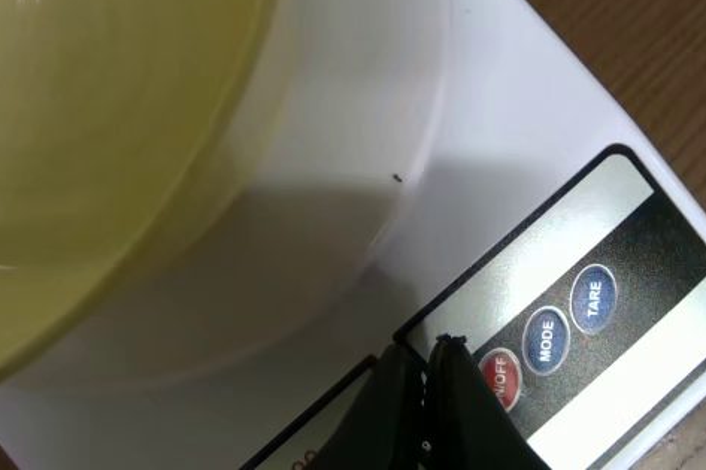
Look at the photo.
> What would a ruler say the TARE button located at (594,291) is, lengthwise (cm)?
Approximately 1.6 centimetres.
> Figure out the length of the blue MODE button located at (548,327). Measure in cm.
Approximately 1.5 centimetres.
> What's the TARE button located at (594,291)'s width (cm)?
Approximately 1.1 centimetres.
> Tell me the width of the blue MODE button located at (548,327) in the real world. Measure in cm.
Approximately 1.1 centimetres.
